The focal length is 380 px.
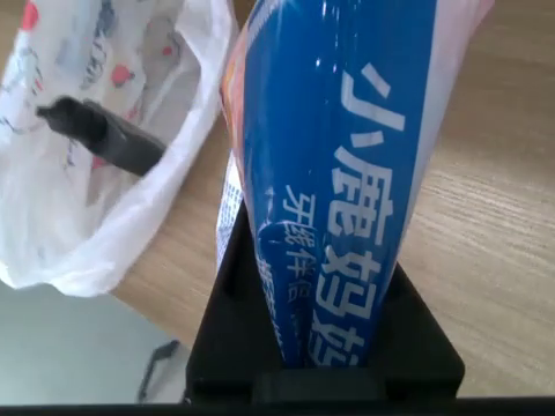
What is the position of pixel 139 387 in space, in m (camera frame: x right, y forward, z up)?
(-0.426, 1.151, -0.554)

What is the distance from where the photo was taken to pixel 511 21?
0.336 metres

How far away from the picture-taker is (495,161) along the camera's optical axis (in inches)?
12.53

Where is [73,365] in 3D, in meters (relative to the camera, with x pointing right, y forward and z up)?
(-0.678, 1.231, -0.524)

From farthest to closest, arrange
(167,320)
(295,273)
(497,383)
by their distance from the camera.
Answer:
1. (167,320)
2. (497,383)
3. (295,273)

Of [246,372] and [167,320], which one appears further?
[167,320]

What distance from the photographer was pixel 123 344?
1202mm

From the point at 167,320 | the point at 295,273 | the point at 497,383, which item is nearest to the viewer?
the point at 295,273

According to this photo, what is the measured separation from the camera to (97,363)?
120.9 centimetres

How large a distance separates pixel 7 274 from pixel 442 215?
374 millimetres

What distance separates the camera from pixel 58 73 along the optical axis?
0.353 m

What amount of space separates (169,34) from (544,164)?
0.393m

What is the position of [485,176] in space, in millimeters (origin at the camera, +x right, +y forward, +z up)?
(170, 319, 26)

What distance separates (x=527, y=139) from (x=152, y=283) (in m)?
0.368

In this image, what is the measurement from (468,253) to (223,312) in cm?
28.5

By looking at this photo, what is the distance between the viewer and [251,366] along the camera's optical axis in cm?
7.0

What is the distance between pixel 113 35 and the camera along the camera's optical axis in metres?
0.402

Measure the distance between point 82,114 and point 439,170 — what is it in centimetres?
30.2

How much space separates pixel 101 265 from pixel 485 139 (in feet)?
1.172

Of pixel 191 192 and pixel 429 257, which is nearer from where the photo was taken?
pixel 429 257

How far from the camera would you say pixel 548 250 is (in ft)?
0.971

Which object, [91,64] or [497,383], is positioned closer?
[497,383]

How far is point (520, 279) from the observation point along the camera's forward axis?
0.977 ft
